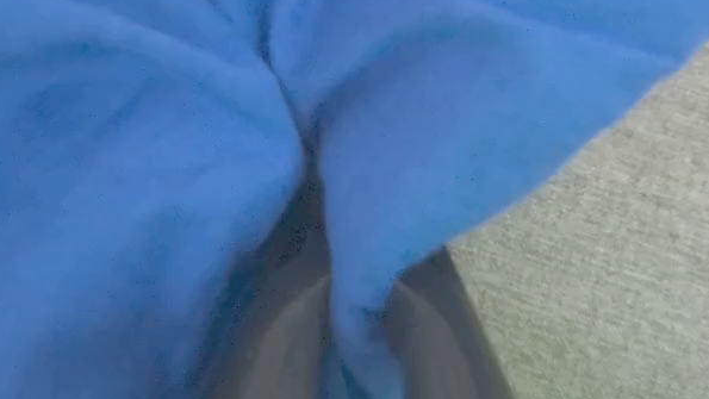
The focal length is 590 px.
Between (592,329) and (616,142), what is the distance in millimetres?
36

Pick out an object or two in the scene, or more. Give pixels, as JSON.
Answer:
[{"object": "garment", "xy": [50, 57]}]

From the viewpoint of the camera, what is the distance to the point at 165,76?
0.108 metres

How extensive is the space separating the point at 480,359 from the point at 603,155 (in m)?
0.063

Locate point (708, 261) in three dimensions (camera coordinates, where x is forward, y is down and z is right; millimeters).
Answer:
(116, 12, 68)

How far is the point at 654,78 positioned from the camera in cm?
11.4

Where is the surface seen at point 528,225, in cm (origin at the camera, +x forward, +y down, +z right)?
(11.7, 0.5, 3.4)

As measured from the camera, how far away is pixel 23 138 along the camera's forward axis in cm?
10.6

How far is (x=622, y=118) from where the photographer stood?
0.116 metres

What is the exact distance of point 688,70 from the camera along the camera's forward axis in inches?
4.56

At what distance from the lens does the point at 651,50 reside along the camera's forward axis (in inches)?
4.36

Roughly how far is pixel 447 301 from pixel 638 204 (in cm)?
5.8

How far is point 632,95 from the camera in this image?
0.372 ft

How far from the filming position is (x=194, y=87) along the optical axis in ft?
0.357
